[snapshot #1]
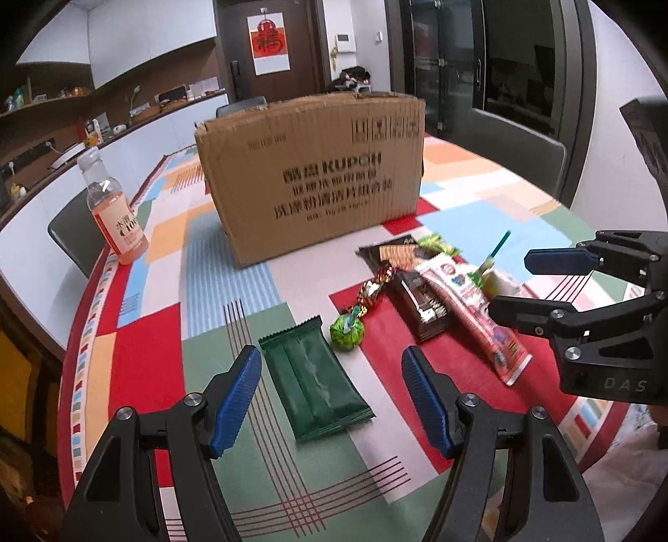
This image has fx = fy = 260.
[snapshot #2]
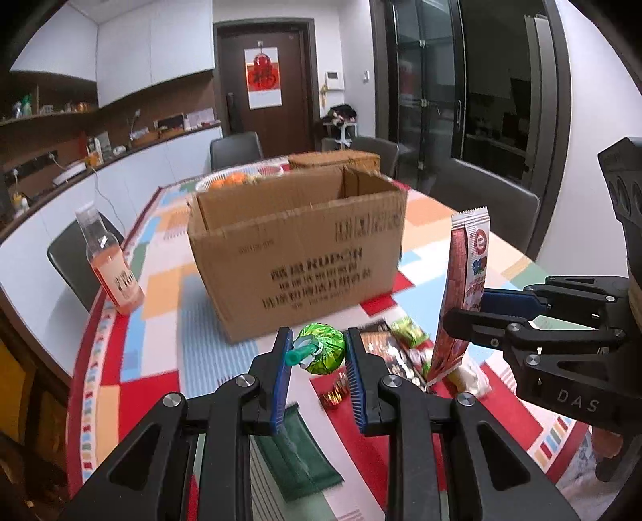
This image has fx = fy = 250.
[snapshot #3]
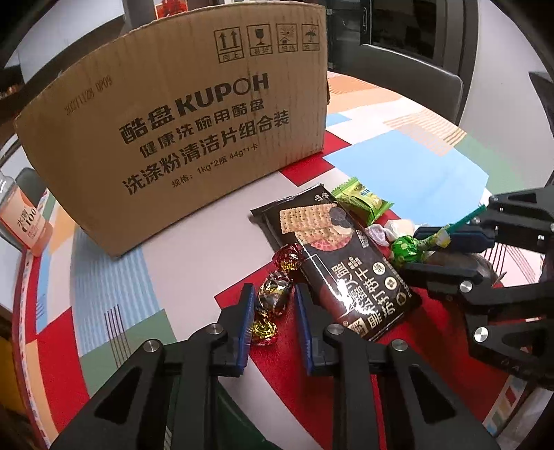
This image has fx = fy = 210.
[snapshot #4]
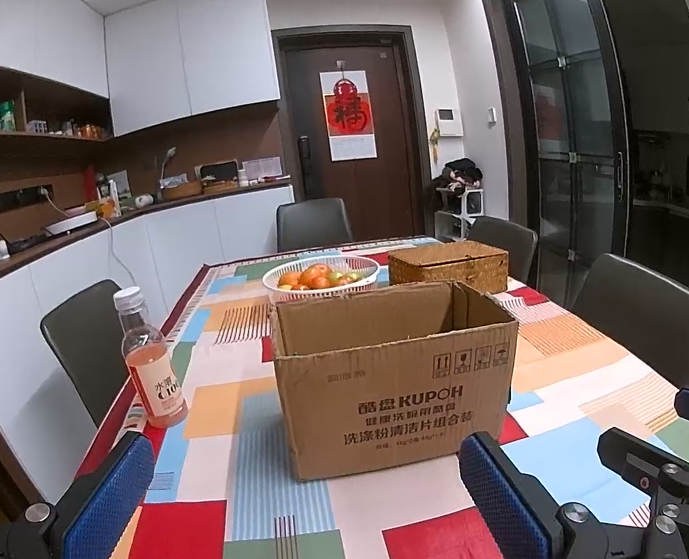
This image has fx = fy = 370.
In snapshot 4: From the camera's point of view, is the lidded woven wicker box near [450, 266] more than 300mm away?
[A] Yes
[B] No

[A] Yes

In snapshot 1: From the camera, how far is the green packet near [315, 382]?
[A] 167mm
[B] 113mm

[A] 167mm

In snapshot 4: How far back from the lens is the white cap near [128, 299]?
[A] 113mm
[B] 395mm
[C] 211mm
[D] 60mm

[B] 395mm

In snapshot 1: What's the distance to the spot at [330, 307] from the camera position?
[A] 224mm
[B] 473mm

[A] 224mm

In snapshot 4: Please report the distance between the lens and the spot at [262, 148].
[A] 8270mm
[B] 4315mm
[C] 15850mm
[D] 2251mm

[D] 2251mm

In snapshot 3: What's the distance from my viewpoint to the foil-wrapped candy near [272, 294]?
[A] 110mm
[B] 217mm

[A] 110mm

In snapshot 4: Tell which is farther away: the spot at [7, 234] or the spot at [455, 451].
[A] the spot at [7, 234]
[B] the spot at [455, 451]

[A] the spot at [7, 234]

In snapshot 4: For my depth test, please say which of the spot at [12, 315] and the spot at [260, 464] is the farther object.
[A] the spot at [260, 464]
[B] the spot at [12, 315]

[B] the spot at [12, 315]

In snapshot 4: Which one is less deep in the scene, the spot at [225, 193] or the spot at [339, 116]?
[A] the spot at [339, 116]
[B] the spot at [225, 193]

[B] the spot at [225, 193]

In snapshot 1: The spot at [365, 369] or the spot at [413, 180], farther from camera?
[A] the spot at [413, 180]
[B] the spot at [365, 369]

[A] the spot at [413, 180]

